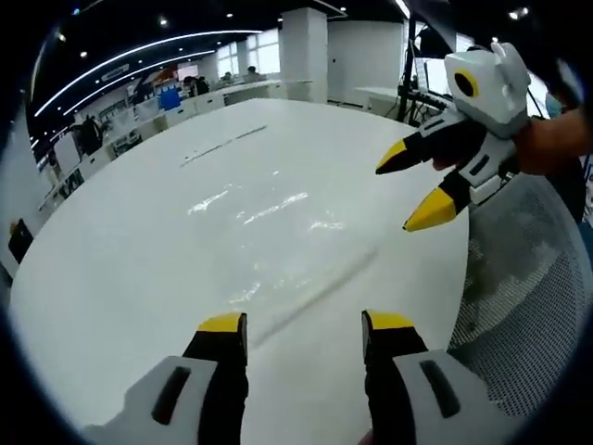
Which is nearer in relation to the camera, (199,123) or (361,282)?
(361,282)

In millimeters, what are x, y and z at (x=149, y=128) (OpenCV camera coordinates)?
(-2077, -1325, 1818)

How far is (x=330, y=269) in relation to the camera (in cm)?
20.9

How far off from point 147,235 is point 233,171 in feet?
0.687

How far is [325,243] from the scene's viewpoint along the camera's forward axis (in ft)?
0.772

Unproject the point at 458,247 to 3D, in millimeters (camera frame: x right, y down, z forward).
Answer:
(228, 31, 221)

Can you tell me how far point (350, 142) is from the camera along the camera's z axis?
1.551 ft

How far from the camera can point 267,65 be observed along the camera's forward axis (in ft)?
11.913

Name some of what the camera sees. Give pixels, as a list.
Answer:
- grey mesh chair [528,306]
- white table [120,259]

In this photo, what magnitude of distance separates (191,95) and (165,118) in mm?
1299

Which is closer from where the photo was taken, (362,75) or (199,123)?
(199,123)

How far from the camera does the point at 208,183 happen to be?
34.3cm

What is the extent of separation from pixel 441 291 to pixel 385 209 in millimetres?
148

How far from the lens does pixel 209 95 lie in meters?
1.656

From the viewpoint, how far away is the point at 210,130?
2.009 ft

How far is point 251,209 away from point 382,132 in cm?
52.2

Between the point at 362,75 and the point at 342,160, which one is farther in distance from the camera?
the point at 362,75

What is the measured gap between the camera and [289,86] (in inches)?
106.62
